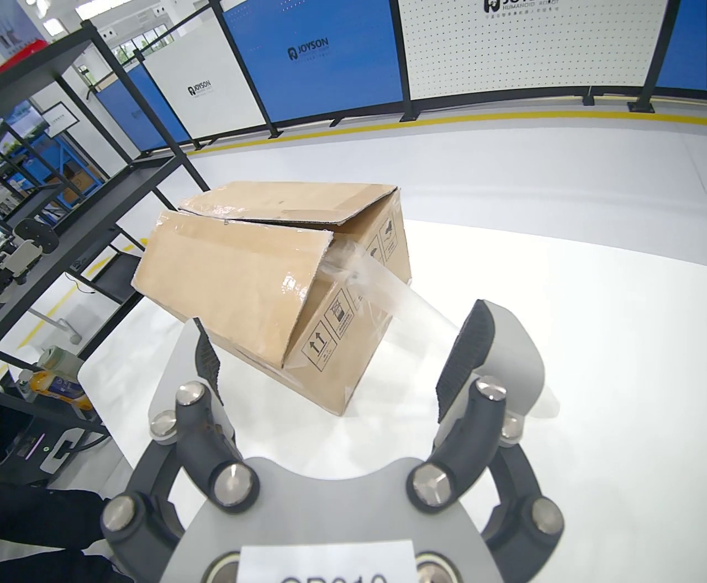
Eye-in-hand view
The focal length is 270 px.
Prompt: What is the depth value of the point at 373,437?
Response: Maybe 30.6 centimetres.

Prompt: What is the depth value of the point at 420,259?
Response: Maybe 44.1 centimetres.

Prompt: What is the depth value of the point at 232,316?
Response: Maybe 25.1 centimetres.

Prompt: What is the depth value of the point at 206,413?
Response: Maybe 7.3 centimetres.

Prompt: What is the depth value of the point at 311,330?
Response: Maybe 23.7 centimetres.

